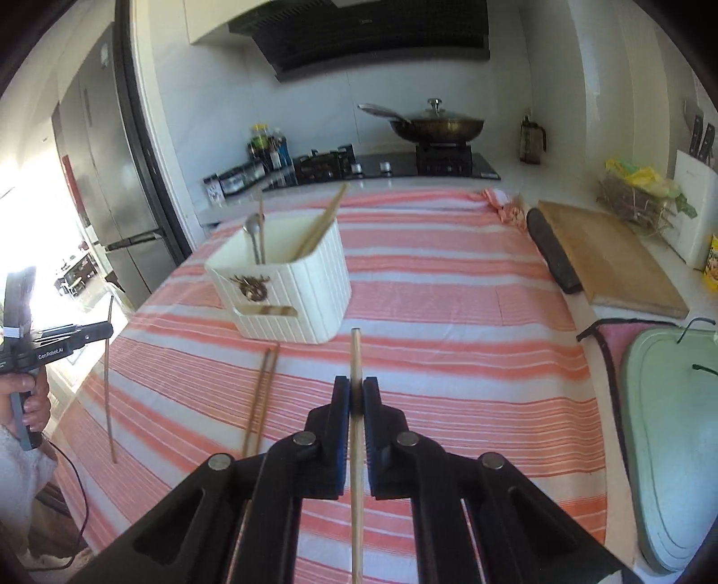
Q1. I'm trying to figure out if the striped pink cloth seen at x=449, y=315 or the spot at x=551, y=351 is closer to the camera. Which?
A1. spot at x=551, y=351

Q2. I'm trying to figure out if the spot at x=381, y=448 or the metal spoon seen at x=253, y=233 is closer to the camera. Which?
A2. spot at x=381, y=448

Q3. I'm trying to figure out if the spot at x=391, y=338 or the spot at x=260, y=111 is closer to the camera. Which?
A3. spot at x=391, y=338

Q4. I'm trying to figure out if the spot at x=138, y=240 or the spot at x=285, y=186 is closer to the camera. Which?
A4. spot at x=285, y=186

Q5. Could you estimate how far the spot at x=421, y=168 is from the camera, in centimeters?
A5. 75.1

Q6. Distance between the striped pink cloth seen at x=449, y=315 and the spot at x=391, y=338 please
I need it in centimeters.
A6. 8.5

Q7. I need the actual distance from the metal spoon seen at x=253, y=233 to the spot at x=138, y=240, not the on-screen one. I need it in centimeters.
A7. 104.1

